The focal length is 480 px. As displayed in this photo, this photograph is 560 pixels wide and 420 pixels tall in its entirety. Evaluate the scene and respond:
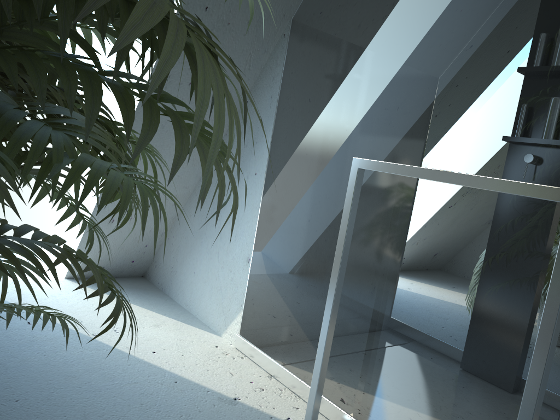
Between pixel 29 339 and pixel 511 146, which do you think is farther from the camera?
pixel 29 339

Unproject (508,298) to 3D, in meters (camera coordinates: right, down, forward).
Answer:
(0.55, 0.21, 1.17)

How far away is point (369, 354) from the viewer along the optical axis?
58.7 inches

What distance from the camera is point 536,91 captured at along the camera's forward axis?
115 centimetres

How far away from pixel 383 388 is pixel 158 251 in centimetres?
162

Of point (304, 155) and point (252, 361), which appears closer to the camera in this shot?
point (304, 155)

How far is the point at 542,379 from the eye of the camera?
979 mm

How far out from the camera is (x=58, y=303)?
2.21m

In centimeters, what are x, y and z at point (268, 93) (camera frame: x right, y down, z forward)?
(-5, -48, 199)

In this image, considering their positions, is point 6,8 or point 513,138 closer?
point 6,8

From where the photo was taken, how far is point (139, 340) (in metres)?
1.96

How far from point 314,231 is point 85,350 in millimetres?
959

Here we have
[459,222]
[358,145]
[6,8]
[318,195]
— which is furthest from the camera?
[318,195]

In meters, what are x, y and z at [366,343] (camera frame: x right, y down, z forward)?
(0.27, 0.41, 1.51)

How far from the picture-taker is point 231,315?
210 centimetres

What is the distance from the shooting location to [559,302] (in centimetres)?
96

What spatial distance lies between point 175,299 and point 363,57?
1561 millimetres

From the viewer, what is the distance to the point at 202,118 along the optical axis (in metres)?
0.26

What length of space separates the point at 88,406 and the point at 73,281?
4.00 ft

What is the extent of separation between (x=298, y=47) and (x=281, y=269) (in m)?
0.85

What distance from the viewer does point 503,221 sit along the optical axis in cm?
119

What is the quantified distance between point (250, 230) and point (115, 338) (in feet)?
2.27

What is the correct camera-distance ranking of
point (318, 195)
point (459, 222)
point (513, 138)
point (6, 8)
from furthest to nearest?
point (318, 195), point (459, 222), point (513, 138), point (6, 8)
